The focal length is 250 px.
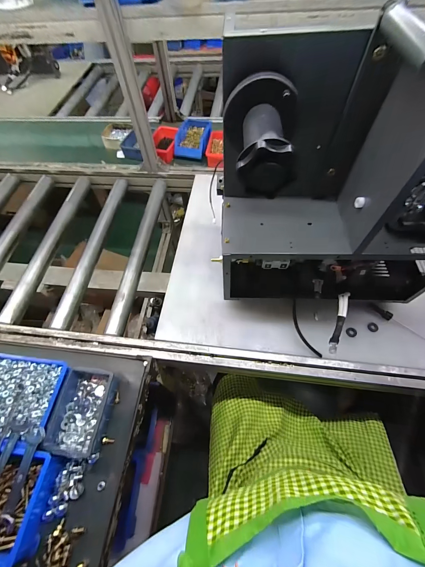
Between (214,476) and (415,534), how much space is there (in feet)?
1.458

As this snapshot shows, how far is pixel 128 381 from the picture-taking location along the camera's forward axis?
20.64 inches

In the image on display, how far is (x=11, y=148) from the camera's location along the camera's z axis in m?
1.117

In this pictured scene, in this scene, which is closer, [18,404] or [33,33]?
[18,404]

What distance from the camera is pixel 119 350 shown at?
57.3cm

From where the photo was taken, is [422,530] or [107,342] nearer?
[422,530]

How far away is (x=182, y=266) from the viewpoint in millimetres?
675

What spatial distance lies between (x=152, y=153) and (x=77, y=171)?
1.110 ft

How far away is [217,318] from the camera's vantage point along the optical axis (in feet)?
1.972

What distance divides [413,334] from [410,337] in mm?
11

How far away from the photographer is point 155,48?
0.879 metres

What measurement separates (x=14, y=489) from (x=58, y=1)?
3.581 ft

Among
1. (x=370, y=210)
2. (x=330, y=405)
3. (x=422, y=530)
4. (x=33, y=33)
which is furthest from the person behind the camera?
(x=330, y=405)

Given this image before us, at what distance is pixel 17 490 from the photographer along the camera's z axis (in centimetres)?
40.4

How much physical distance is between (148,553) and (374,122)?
23.28 inches

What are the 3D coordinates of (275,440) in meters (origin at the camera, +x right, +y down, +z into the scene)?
(0.149, 0.370, 0.580)

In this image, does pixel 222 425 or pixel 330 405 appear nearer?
pixel 222 425

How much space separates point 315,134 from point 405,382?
0.509m

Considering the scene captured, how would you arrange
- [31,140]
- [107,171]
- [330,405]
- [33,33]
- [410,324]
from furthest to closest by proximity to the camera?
[330,405] > [31,140] > [107,171] > [33,33] > [410,324]

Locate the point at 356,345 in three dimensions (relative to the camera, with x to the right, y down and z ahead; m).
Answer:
(0.327, 0.140, 0.559)

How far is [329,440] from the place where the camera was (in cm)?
58.6

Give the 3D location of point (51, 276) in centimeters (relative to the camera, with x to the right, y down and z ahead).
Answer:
(-65.8, -3.0, 100.5)

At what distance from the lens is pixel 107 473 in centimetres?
44.8
